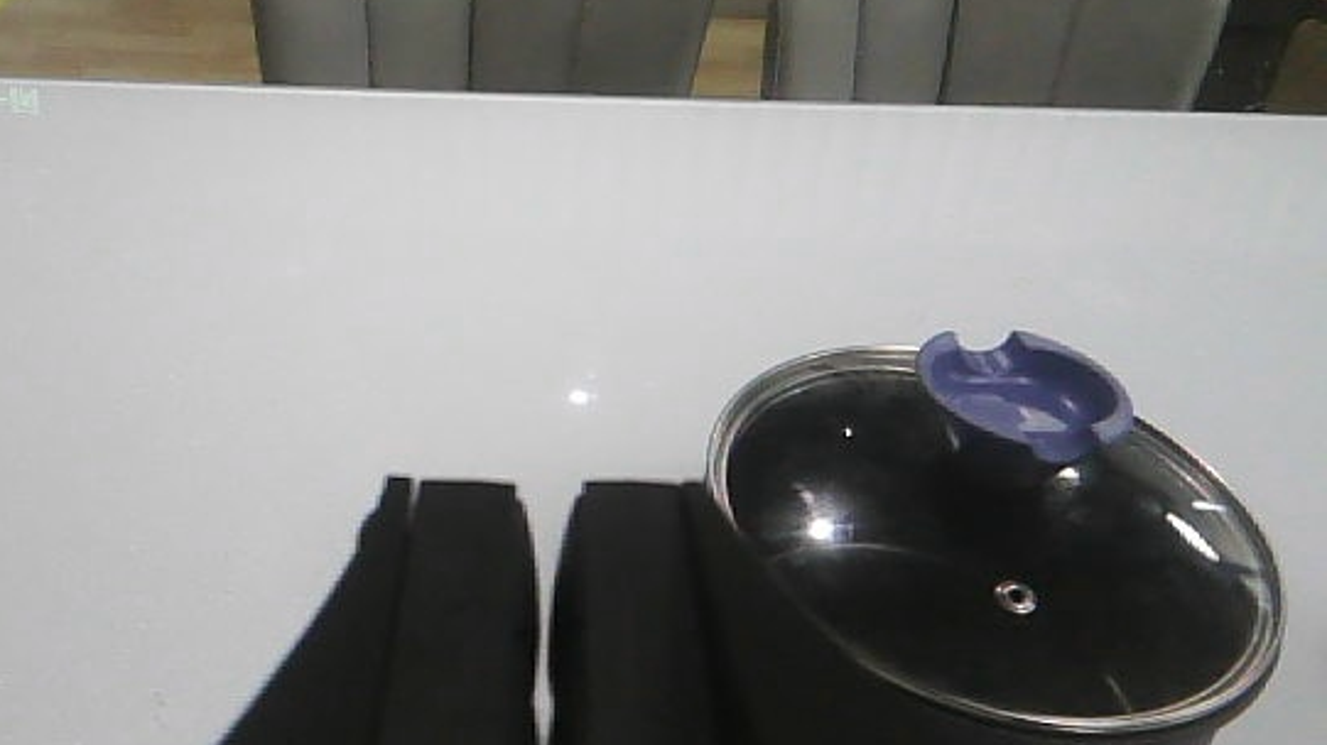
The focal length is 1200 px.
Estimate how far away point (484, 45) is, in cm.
133.8
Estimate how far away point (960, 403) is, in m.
0.356
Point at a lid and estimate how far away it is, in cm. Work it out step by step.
Pixel: (1001, 542)
Endpoints: (814, 356), (1195, 719)
Size in pixels = √((1195 - 814)² + (719 - 356)²) = 526 px
Physical size ≈ 17.1 cm
Distance = focal length × physical size / size in pixels = 1200 × 17.1 / 526 = 39.0 cm
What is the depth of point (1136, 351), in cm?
63.4
